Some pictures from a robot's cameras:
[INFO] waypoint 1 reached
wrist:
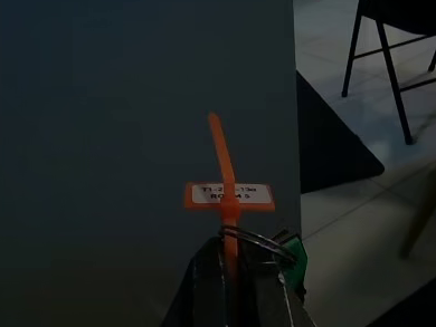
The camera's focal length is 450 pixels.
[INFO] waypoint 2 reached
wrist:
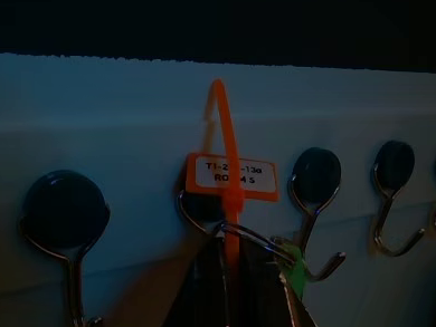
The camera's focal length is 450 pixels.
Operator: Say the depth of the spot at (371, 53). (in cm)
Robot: 17.2 cm
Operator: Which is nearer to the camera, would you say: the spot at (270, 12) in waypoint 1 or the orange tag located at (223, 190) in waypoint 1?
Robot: the orange tag located at (223, 190) in waypoint 1
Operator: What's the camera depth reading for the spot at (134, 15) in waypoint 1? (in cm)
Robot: 41.5 cm
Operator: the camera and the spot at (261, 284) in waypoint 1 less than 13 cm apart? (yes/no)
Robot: yes
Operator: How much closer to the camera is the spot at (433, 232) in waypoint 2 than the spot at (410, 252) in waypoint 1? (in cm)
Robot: 86.0 cm
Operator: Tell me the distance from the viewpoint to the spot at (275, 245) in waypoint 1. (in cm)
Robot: 10.7 cm
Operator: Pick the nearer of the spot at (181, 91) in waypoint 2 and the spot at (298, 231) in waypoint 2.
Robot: the spot at (181, 91) in waypoint 2
